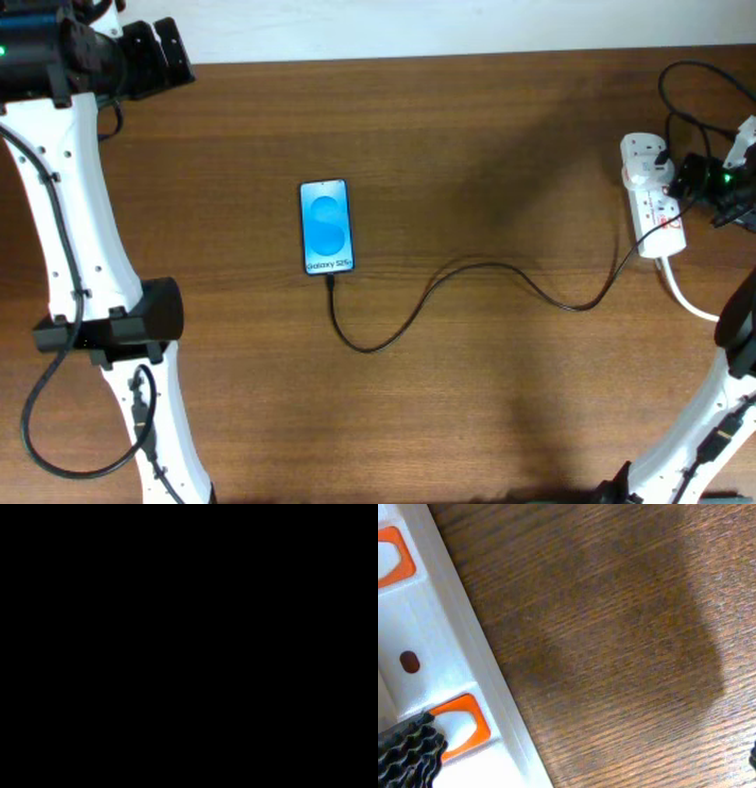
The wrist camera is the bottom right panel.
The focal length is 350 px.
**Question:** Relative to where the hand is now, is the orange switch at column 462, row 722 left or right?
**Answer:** left

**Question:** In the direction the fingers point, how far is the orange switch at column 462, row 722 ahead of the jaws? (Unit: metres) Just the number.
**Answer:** 0.007

